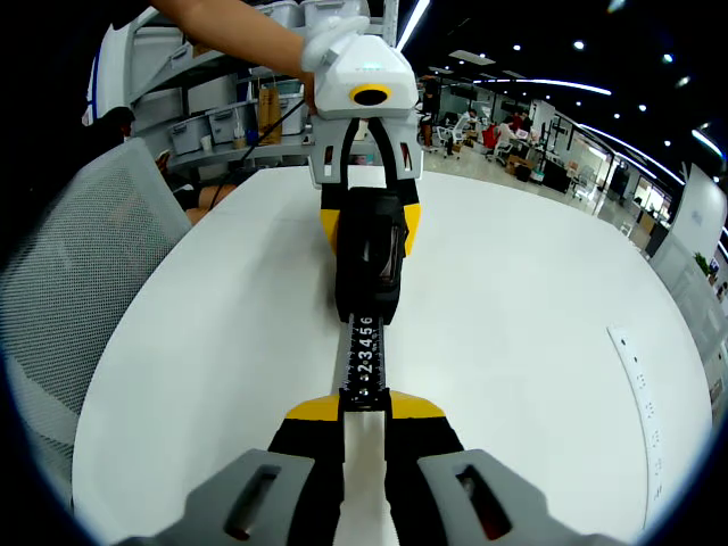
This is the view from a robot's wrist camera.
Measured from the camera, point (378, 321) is 16.1 cm away.
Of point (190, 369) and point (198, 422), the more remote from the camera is point (190, 369).
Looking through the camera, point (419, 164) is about 18.8 cm away.
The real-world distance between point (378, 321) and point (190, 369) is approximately 15.2 cm.
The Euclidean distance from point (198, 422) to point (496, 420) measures 20.5 cm.
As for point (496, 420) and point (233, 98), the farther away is point (233, 98).
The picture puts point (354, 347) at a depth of 14.0 cm.
